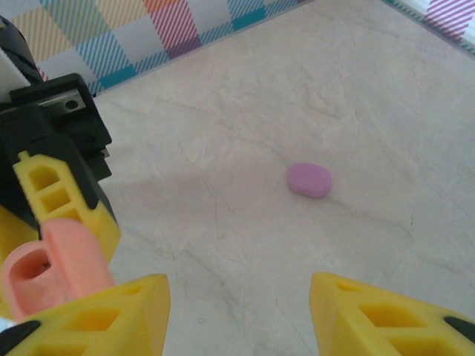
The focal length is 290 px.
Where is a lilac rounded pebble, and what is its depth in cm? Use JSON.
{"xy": [309, 179], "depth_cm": 38.9}
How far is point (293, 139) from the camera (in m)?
0.460
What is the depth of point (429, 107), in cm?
43.6
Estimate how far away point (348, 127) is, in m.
0.449
